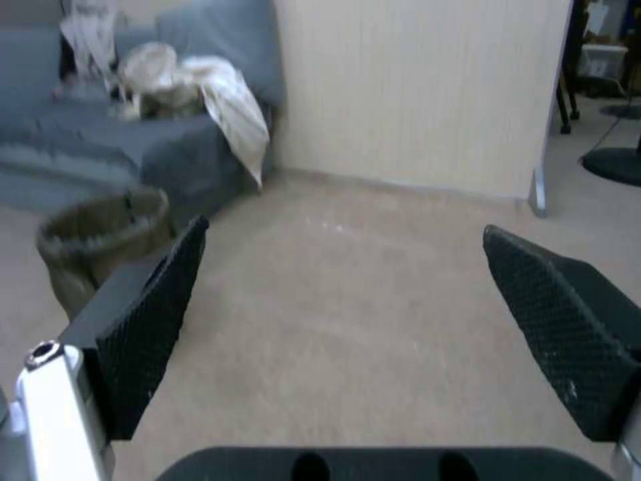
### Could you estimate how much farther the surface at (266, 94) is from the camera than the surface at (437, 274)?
about 1.7 ft

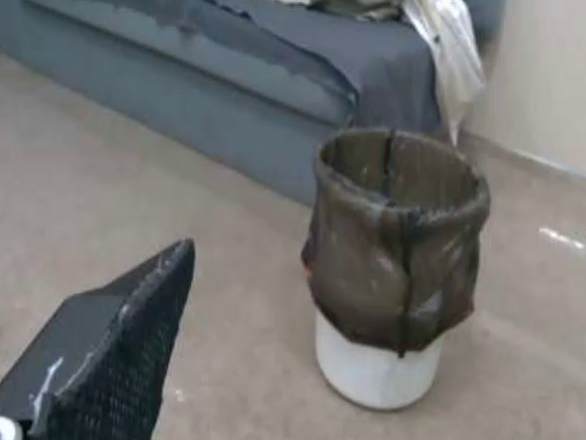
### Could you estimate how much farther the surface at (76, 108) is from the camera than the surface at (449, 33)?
about 0.8 ft

